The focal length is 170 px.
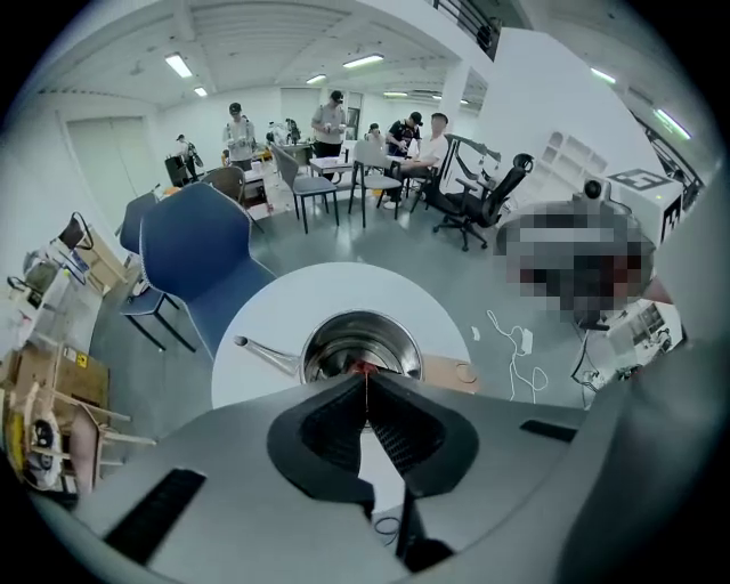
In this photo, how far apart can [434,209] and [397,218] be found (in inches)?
32.40

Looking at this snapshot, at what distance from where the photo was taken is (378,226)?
1966 mm

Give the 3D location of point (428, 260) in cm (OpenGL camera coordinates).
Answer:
(63.4, 27.9, -164.3)

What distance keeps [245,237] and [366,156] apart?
1756mm

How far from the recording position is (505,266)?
5.758 feet

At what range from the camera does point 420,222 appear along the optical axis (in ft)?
6.978

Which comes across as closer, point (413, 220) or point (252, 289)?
point (252, 289)

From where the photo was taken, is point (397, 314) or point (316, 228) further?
point (316, 228)

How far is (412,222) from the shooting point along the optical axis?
210.9 cm

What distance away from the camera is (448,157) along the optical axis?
207.6 cm

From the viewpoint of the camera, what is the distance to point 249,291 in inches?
27.10

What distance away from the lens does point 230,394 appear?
259 millimetres

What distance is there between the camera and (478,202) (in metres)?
1.694

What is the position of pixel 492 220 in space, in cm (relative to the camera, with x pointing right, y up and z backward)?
(139.1, 74.3, -155.3)

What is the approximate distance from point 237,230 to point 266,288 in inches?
17.79

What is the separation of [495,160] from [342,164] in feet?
8.371

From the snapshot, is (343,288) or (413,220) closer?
(343,288)
